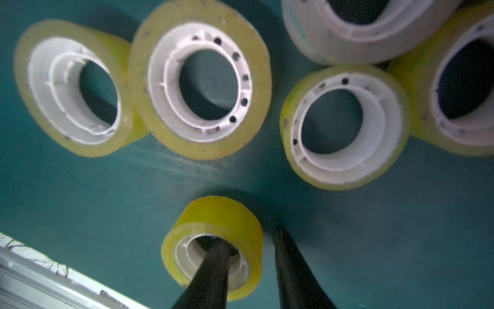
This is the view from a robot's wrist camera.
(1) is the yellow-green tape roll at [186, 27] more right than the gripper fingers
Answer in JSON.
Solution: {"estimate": false}
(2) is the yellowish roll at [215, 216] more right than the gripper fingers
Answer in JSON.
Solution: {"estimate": false}
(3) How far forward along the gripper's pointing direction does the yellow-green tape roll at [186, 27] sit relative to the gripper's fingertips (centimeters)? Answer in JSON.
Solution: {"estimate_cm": 0.8}
